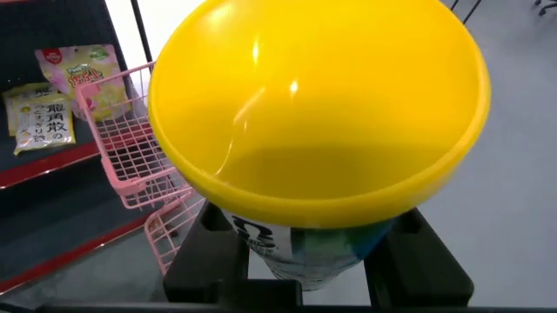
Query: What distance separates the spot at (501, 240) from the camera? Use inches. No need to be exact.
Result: 51 in
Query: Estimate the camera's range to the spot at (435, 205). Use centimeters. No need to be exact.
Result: 136 cm
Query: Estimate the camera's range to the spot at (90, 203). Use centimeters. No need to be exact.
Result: 102 cm
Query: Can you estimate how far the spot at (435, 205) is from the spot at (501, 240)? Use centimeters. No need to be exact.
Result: 30 cm
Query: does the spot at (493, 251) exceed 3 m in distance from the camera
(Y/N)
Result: N
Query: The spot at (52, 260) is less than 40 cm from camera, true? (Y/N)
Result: N
